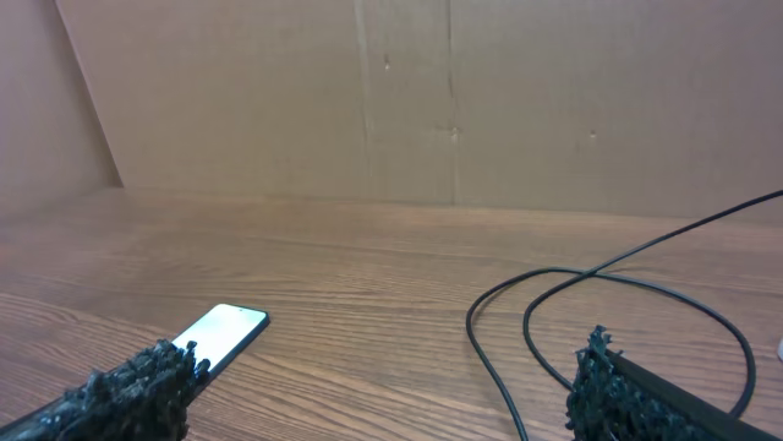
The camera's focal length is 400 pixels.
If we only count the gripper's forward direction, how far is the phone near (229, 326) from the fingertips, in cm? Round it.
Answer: That'd be 26 cm.
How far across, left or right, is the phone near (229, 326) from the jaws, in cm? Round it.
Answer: 17 cm left, approximately.
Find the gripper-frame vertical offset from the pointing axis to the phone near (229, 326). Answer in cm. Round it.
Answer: Shift 20 cm down.
